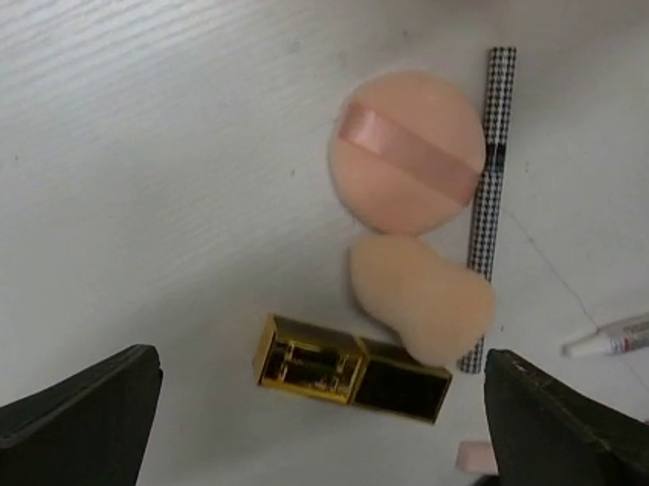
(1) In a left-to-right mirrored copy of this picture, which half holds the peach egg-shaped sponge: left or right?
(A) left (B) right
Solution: A
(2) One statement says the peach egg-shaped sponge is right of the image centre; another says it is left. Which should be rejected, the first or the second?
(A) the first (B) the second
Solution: B
